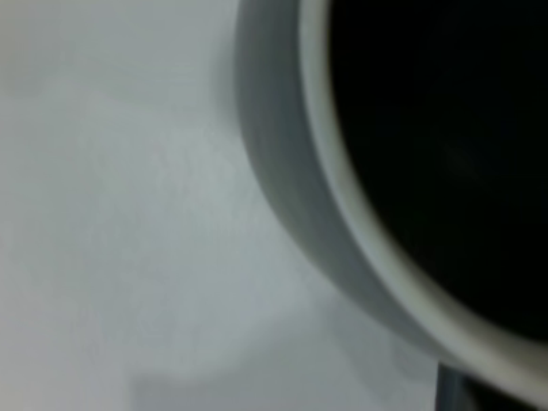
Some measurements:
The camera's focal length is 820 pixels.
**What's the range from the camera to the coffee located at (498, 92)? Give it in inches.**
7.4 inches

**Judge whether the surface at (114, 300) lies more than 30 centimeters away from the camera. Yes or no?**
No

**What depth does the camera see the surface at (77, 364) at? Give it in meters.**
0.185 meters

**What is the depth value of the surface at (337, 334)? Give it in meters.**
0.189 meters

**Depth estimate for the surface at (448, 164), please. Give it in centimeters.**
18.7 centimeters

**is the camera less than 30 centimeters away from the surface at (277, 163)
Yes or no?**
Yes

